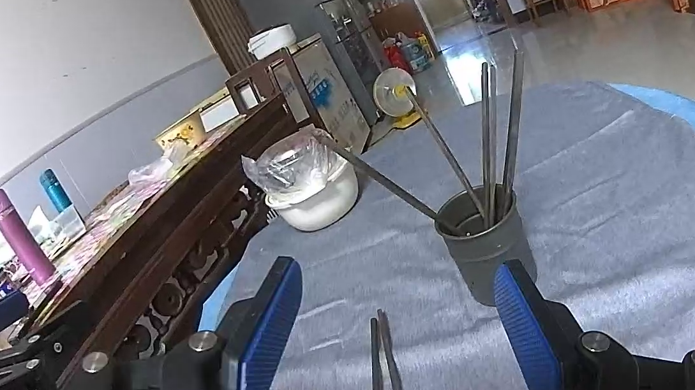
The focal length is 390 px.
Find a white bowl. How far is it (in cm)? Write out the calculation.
Position in the image: (310, 215)
Opposite edges: (281, 217), (357, 185)
Size in the image = √((357 − 281)² + (217 − 185)²) = 82 px
True size ≈ 15.0 cm
Depth = focal length × true size ÷ size in the image = 390 × 15.0 ÷ 82 = 71.3 cm
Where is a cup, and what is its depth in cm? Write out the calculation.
Position in the image: (477, 252)
Opposite edges: (454, 261), (522, 223)
Size in the image = √((522 − 454)² + (261 − 223)²) = 78 px
True size ≈ 7.1 cm
Depth = focal length × true size ÷ size in the image = 390 × 7.1 ÷ 78 = 35.5 cm
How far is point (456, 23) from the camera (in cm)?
492.4
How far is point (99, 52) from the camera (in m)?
1.537
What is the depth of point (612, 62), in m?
2.263
